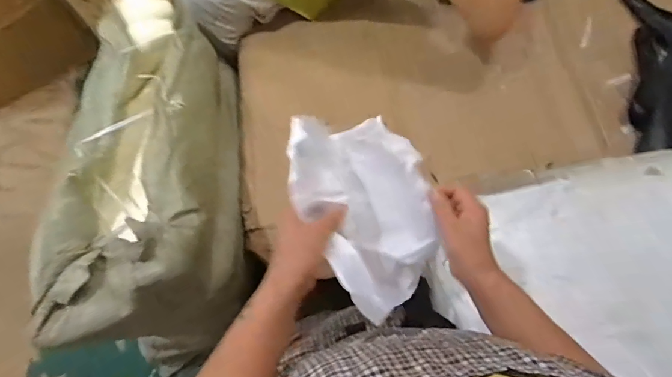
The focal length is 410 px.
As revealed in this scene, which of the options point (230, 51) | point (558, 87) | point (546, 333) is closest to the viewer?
point (546, 333)

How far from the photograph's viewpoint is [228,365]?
1.213 ft

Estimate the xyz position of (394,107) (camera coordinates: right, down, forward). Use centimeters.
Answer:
(13.2, -18.4, 93.4)

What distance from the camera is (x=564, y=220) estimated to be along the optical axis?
2.287 ft

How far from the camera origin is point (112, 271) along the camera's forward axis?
24.29 inches

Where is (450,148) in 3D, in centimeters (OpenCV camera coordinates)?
(25.4, -8.9, 91.7)

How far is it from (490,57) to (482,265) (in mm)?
639

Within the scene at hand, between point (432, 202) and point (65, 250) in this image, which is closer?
point (432, 202)

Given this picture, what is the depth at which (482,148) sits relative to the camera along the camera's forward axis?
90.0 centimetres

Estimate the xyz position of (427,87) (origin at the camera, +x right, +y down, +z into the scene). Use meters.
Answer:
(0.204, -0.227, 0.928)

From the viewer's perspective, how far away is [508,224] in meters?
0.71

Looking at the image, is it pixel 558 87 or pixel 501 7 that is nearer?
pixel 501 7

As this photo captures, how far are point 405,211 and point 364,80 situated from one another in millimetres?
472

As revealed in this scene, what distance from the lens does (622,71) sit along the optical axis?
2.959ft

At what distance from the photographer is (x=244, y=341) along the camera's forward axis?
1.258 feet

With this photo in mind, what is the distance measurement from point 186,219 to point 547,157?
2.313 feet

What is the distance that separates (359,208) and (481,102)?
502 mm

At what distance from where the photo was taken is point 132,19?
77.8 cm

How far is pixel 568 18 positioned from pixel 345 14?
54.5cm

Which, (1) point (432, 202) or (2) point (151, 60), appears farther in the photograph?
(2) point (151, 60)

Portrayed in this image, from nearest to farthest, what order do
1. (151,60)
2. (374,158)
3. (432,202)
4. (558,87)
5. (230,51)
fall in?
(432,202) < (374,158) < (151,60) < (558,87) < (230,51)

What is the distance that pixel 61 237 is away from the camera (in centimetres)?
60.6

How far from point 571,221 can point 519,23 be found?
0.48 metres
